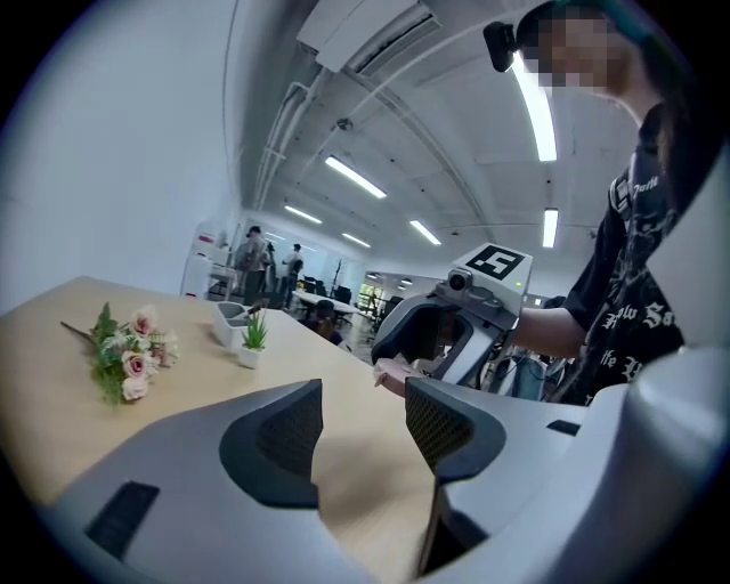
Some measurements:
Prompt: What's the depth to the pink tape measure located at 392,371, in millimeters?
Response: About 133 mm.

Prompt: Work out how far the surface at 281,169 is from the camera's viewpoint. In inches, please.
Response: Roughly 148.3 in from the viewpoint.

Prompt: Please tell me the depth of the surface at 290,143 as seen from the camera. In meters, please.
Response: Around 2.921 m.

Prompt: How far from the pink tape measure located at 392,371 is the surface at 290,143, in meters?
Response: ~4.722 m

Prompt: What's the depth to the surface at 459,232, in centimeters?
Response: Roughly 424.9 cm from the viewpoint.

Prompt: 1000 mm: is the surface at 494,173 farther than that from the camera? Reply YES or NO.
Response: YES

